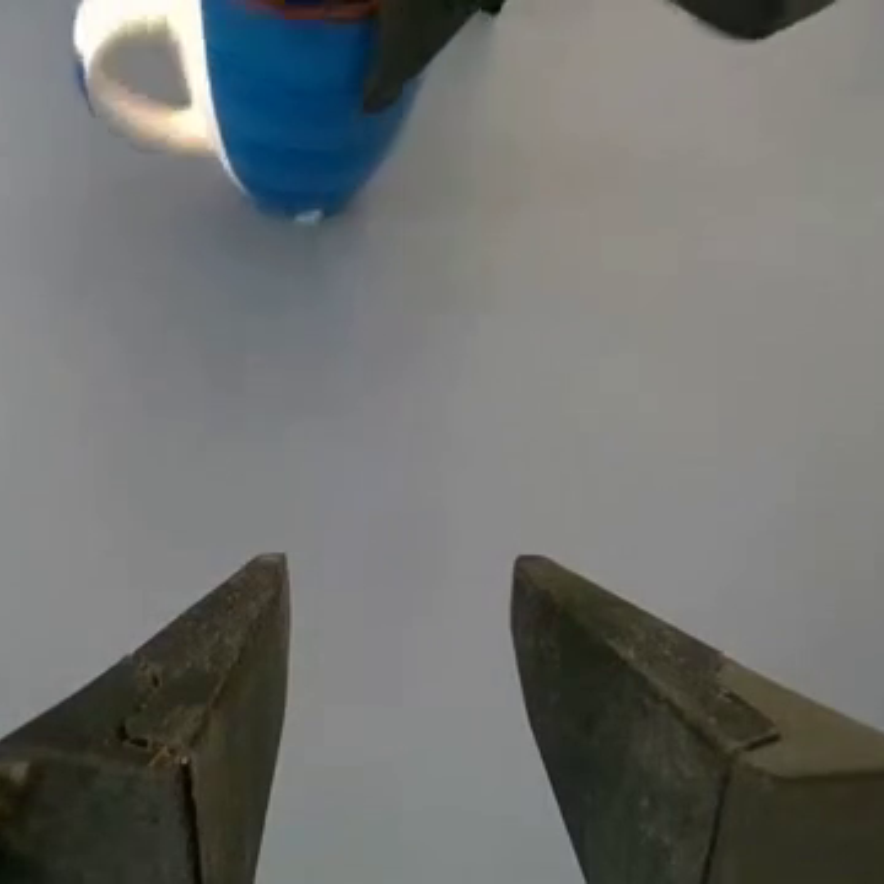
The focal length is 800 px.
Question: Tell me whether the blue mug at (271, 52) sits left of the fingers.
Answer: Yes.

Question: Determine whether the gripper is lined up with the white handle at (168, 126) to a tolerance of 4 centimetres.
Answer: No.

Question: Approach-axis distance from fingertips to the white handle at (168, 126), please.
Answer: About 197 millimetres.

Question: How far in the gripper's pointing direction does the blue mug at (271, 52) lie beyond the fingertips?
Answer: Approx. 136 millimetres.

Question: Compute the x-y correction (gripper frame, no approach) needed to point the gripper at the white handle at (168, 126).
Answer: Left by 67 millimetres and up by 67 millimetres.

